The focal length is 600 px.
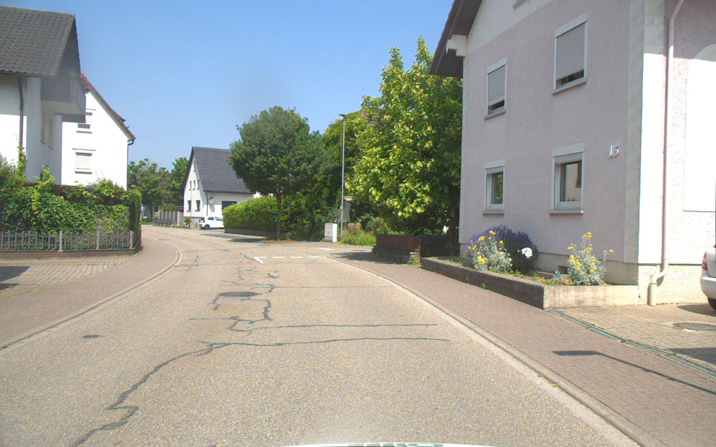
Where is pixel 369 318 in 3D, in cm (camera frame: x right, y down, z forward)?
(10, 152, 973)

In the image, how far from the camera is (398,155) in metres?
21.0

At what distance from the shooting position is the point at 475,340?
8113mm

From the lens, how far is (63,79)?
26.9 metres

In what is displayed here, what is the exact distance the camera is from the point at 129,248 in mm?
24242

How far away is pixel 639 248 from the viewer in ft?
36.2

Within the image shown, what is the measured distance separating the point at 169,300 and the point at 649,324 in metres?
8.62

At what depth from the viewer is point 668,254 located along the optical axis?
36.2ft

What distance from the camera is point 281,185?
36451mm

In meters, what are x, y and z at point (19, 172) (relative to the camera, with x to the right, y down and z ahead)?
(-13.44, -1.78, 23.50)

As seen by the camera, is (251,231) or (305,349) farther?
(251,231)

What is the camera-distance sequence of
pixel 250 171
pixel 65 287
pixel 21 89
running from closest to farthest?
pixel 65 287, pixel 21 89, pixel 250 171

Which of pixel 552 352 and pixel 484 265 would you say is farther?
pixel 484 265

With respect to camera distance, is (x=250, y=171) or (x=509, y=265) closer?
(x=509, y=265)

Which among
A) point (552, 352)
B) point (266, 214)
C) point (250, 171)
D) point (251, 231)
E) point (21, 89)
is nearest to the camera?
point (552, 352)

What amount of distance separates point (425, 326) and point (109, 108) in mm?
36664

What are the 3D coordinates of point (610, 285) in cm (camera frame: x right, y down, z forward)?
(458, 115, 1118)

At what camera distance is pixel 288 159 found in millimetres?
35667

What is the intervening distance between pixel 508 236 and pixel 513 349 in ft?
24.9

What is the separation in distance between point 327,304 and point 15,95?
62.3 ft

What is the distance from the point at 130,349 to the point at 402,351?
10.9 ft

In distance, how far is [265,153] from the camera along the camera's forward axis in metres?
36.1

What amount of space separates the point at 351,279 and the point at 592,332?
8336 millimetres
